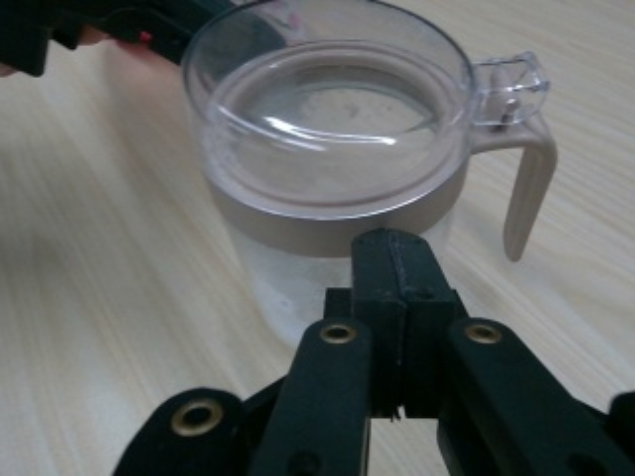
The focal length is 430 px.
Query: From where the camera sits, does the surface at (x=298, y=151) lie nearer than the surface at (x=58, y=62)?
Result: Yes.
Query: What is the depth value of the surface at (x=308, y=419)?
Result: Roughly 0.054 m.
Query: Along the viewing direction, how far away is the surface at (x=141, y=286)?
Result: Roughly 0.202 m.
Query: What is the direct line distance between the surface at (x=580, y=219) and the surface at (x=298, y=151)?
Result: Roughly 0.171 m.
